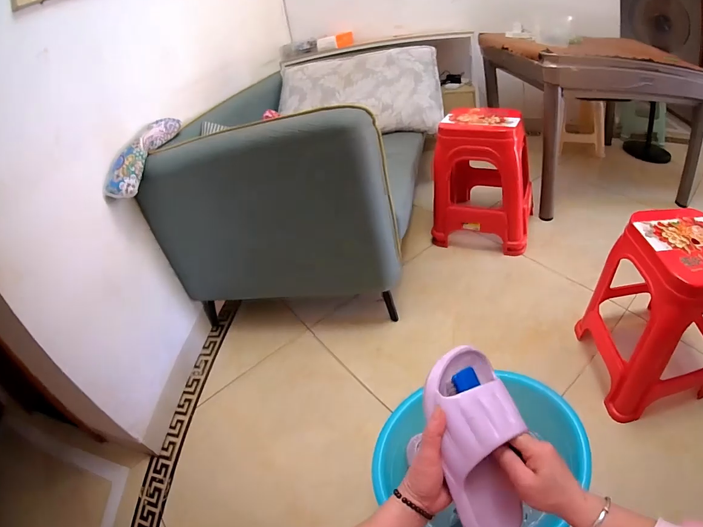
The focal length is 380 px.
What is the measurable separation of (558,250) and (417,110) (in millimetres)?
893

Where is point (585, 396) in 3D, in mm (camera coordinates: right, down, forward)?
(631, 362, 829)

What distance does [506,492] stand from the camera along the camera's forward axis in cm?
34.3

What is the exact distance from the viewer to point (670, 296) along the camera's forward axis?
1.830 feet

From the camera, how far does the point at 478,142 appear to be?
1.211 metres

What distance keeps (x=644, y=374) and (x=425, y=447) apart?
0.684 m

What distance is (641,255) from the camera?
0.638 m

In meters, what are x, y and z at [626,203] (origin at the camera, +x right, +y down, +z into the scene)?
(1.493, -0.374, 1.642)

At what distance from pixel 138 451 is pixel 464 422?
116.4 centimetres

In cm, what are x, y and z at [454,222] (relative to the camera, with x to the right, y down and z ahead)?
(39.1, -15.9, 139.8)

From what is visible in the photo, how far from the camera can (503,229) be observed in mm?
1292

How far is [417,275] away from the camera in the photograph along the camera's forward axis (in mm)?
1414

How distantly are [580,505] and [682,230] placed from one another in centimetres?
73.8

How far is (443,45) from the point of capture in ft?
6.425

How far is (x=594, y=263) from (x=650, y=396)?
2.439 ft

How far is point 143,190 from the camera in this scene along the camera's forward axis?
98.7cm

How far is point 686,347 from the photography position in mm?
718

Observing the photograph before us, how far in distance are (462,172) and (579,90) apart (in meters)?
0.676
